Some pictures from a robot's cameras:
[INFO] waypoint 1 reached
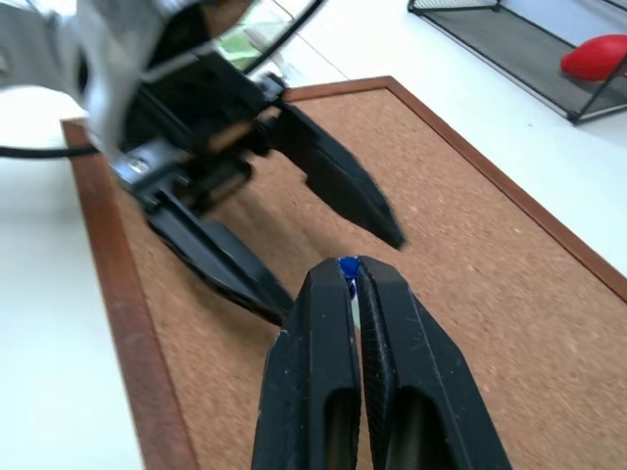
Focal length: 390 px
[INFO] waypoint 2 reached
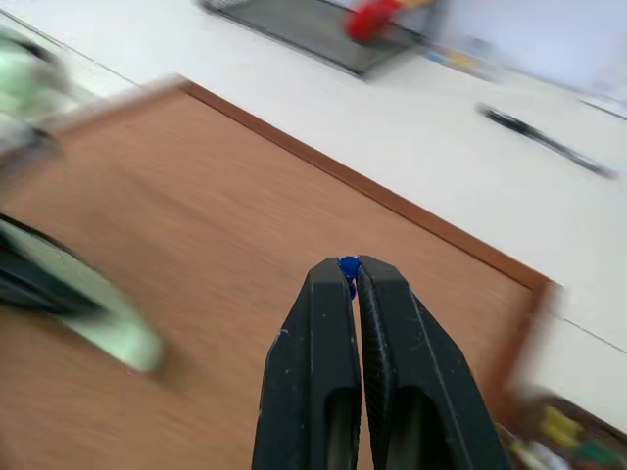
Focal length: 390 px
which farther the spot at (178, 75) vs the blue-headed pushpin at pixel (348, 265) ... The spot at (178, 75)
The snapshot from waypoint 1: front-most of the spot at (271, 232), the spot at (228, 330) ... The spot at (228, 330)
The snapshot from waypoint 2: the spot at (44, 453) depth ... 16.3 centimeters
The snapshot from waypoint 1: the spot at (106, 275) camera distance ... 19.2 centimeters
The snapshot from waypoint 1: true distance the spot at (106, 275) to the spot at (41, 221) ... 6.3 centimeters
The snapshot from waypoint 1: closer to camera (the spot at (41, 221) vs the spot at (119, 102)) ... The spot at (119, 102)
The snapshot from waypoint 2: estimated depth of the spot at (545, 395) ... 20.5 centimeters
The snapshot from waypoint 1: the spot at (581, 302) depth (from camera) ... 22.9 centimeters
